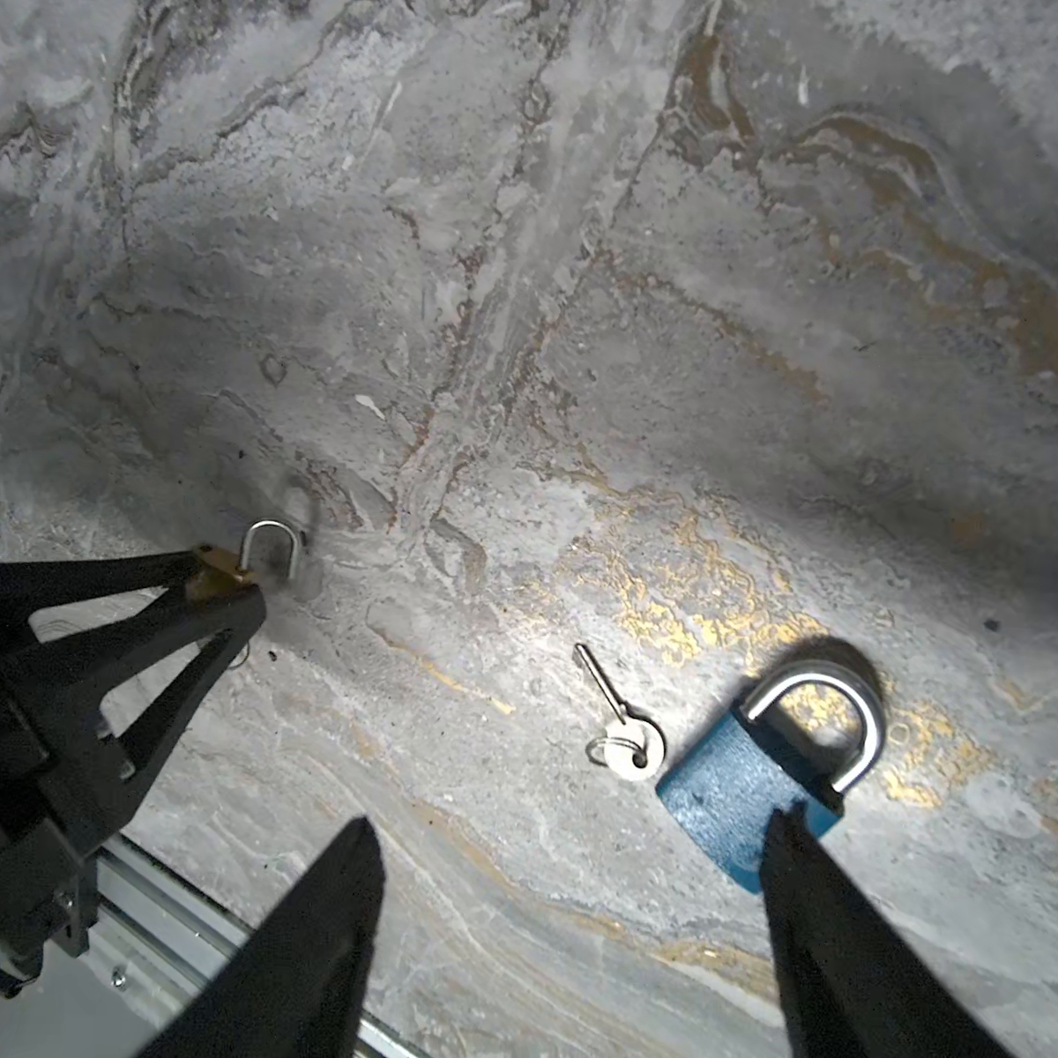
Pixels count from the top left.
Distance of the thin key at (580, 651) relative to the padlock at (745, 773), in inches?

About 2.3 in

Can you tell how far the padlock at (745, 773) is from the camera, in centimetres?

About 15.7 cm

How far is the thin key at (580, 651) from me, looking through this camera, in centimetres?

About 18.8 cm

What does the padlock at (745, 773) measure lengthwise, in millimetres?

About 62 mm

